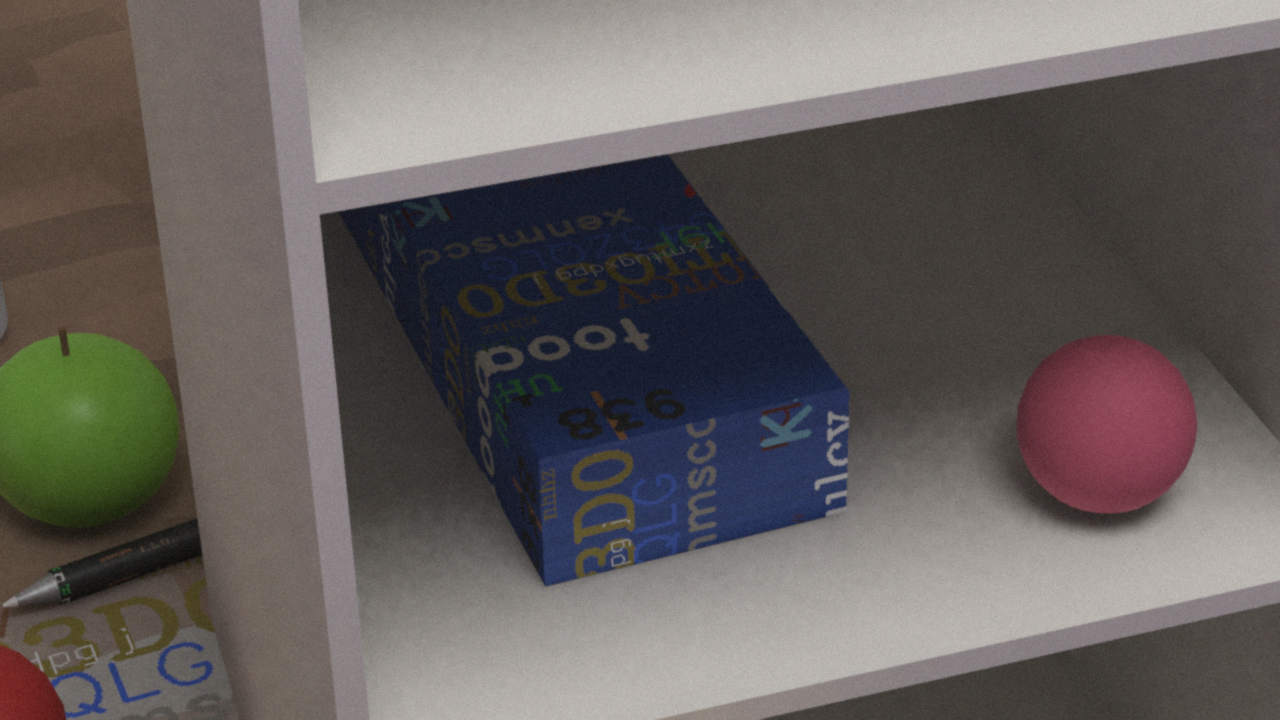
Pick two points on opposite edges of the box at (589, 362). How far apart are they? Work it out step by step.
True size: about 8.4 cm
Endpoints: (461, 433), (756, 270)
Apparent size = sqrt((756 - 461)^2 + (433 - 270)^2) = 337 px
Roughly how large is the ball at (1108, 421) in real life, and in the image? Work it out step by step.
True size: about 4.2 cm
Endpoints: (1043, 487), (1169, 361)
Apparent size = sqrt((1169 - 1043)^2 + (487 - 361)^2) = 178 px
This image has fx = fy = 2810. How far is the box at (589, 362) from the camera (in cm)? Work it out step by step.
Depth = focal length * true size / apparent size = 2810 * 8.4 / 337 = 70.0 cm
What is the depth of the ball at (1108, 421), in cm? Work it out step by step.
Depth = focal length * true size / apparent size = 2810 * 4.2 / 178 = 66.3 cm
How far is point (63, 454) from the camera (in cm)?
90.5
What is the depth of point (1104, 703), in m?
0.848
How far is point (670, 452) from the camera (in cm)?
65.1
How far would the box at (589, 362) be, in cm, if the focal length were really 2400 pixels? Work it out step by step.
Depth = focal length * true size / apparent size = 2400 * 8.4 / 337 = 59.8 cm
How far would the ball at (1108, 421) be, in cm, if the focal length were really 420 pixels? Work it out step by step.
Depth = focal length * true size / apparent size = 420 * 4.2 / 178 = 9.9 cm
